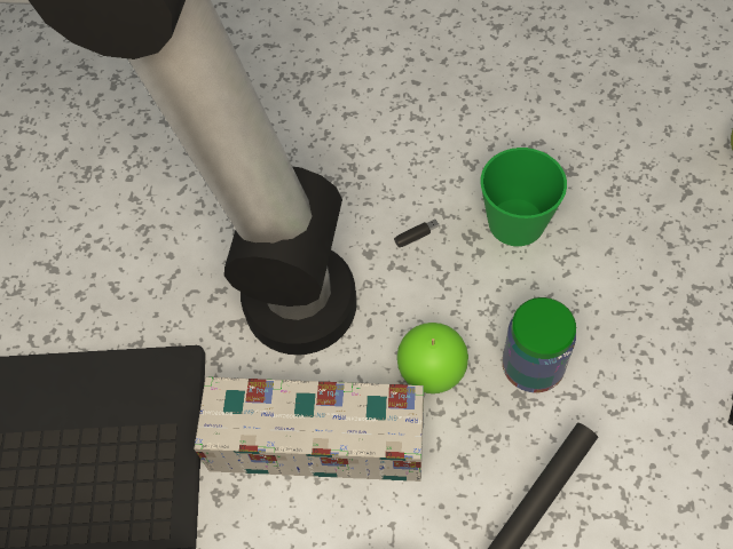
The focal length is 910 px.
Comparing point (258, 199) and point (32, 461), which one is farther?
point (32, 461)

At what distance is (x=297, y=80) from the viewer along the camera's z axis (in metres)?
1.108

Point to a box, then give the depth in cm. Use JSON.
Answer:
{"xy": [312, 428], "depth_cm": 81.9}

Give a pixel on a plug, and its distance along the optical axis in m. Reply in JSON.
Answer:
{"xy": [415, 233], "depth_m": 0.979}

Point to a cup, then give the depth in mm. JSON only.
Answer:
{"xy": [521, 193], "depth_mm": 997}

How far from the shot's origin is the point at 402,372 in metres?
0.874

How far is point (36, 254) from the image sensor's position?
100.5 centimetres

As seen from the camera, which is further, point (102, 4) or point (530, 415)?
point (530, 415)

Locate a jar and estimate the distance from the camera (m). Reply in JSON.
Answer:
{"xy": [538, 344], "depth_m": 0.820}

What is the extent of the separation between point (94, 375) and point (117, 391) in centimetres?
3.1

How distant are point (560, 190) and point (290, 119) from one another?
0.338 meters

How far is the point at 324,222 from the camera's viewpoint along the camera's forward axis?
32.17 inches

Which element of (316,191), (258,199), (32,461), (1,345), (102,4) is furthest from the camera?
(1,345)

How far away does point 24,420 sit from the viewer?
89.8 centimetres

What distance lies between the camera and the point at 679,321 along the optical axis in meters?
0.927

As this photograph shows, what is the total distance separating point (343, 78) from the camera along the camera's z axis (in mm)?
1107

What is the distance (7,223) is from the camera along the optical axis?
102.7 cm

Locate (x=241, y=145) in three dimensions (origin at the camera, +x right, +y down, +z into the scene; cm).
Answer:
(-9.3, -9.6, 68.0)

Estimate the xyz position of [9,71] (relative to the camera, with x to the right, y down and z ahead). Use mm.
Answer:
(-445, -254, 1139)

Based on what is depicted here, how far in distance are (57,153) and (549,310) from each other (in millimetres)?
605

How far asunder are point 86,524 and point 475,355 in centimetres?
40.6
